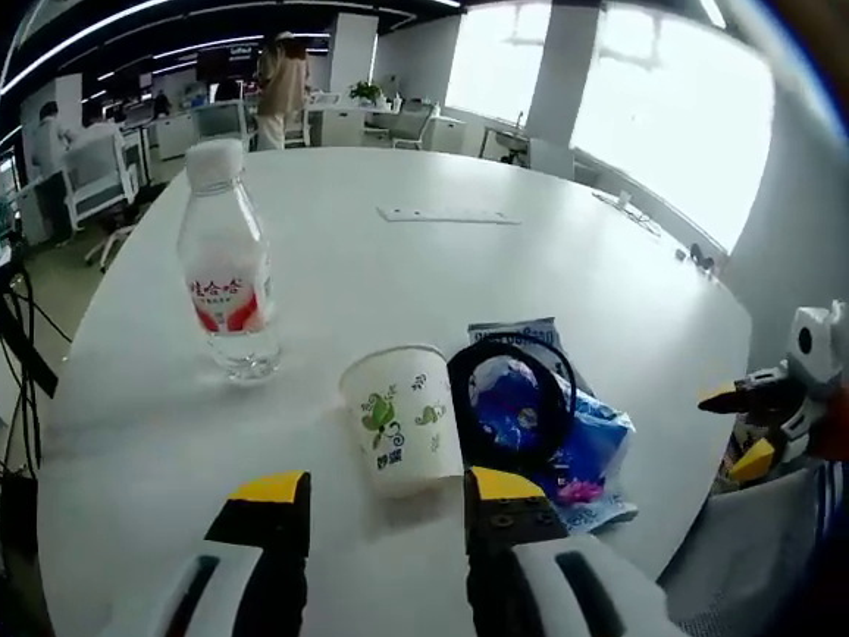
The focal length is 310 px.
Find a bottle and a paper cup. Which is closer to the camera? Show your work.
Bottle: at (224, 244), depth ~ 14.3 cm
Paper cup: at (397, 391), depth ~ 17.2 cm
Compare the depths: 14.3 < 17.2
Closer: bottle
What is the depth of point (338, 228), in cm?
42.5
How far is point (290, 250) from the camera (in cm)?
37.1
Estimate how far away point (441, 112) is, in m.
3.53
